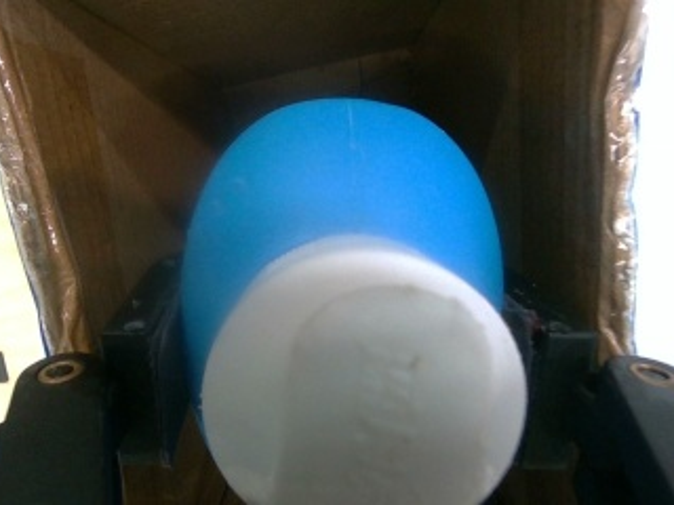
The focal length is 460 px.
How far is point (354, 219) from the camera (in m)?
0.072
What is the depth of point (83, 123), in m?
0.078
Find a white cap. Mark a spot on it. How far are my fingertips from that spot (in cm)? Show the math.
Where the fingertips would meet: pixel (319, 283), depth ≈ 11.4 cm
White cap: pixel (365, 379), depth ≈ 5.9 cm
Ahead = object depth − fingertip depth = 5.9 − 11.4 = -5.5 cm
Right of the fingertips ≈ 0.1 cm
Down from the fingertips ≈ 0.9 cm
Distance = √(ahead² + right² + down²) = √((-5.5)² + 0.1² + 0.9²) = 5.6 cm
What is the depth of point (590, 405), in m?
0.068
